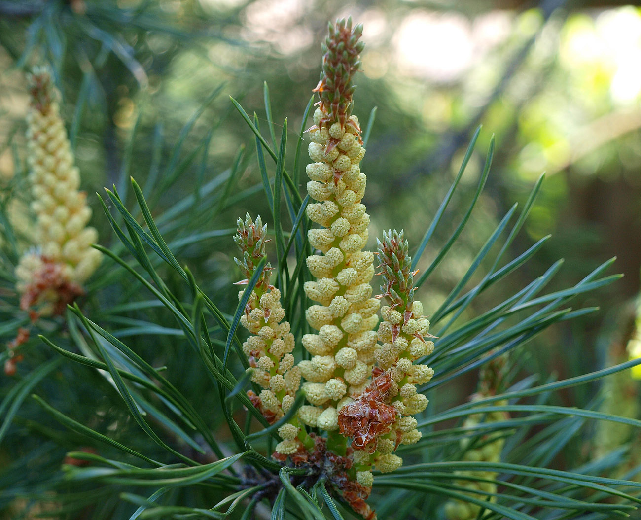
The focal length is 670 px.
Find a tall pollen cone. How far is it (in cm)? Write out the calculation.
Pixel: (337, 243)
Edges: (337, 432), (339, 22)
Size in pixels = √((339 - 337)² + (432 - 22)²) = 410 px
Actual size ≈ 8.8 cm
Distance from the camera = focal length · actual size / size in pixels = 670 · 8.8 / 410 = 14.4 cm
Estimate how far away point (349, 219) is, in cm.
14.3
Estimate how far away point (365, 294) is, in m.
0.144
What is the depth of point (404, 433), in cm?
14.7
